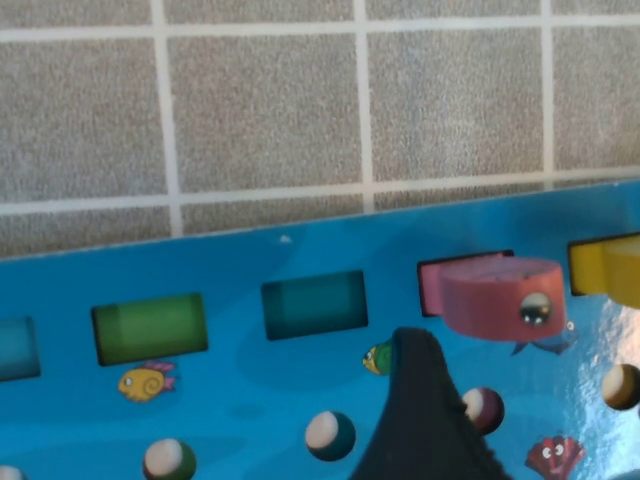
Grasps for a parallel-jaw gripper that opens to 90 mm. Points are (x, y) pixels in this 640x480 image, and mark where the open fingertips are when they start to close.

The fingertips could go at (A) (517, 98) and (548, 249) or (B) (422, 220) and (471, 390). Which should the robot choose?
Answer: B

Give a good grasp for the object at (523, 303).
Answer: [[459, 224], [483, 373]]

